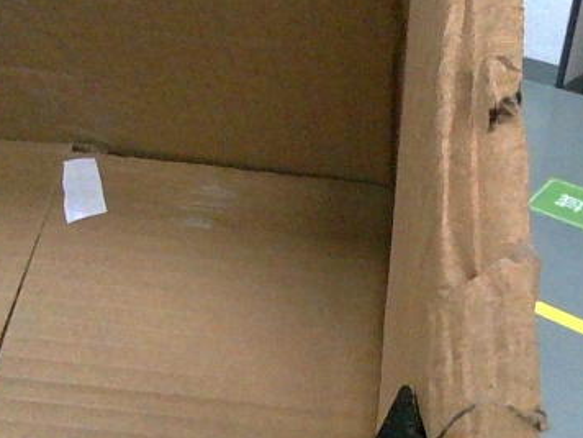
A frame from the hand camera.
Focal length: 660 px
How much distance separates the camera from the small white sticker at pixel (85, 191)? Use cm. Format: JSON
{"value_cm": 31.2}
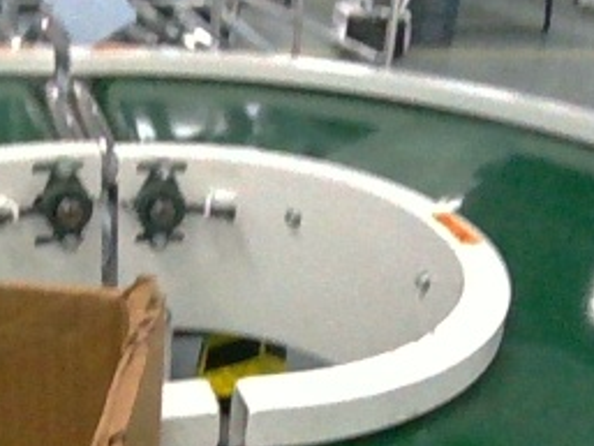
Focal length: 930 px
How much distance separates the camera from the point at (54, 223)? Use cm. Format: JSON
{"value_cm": 102.7}
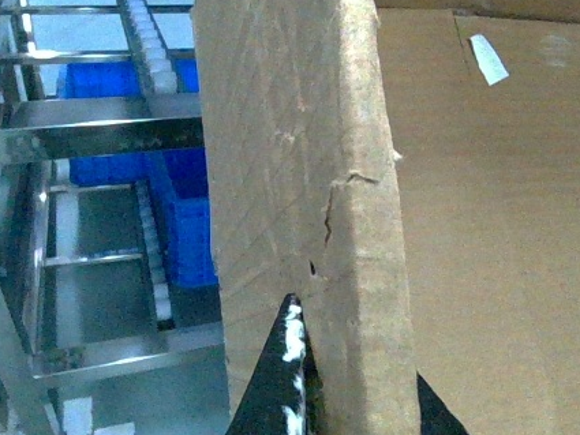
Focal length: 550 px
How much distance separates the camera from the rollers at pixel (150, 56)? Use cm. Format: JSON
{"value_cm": 62.9}
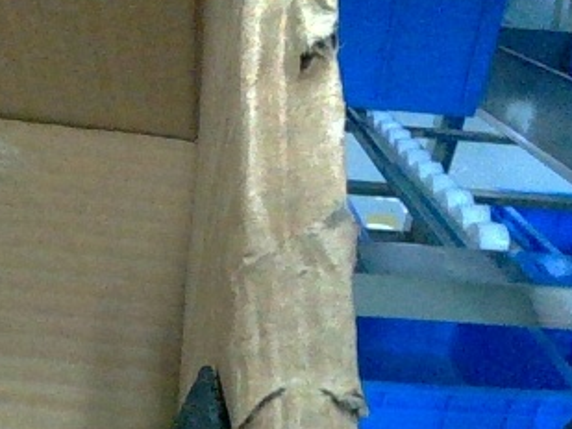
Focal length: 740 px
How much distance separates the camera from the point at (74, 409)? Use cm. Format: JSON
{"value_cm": 23.9}
